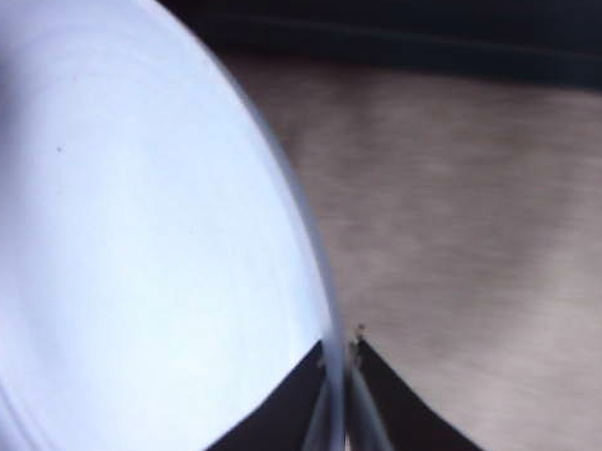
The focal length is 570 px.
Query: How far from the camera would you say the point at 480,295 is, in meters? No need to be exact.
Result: 0.21m
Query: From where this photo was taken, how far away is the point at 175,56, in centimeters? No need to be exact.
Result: 14cm
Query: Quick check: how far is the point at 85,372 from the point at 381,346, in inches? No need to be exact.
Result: 4in
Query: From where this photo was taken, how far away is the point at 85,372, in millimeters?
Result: 202mm
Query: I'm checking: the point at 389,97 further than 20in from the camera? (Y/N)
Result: N
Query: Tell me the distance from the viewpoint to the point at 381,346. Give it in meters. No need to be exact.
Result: 0.22m
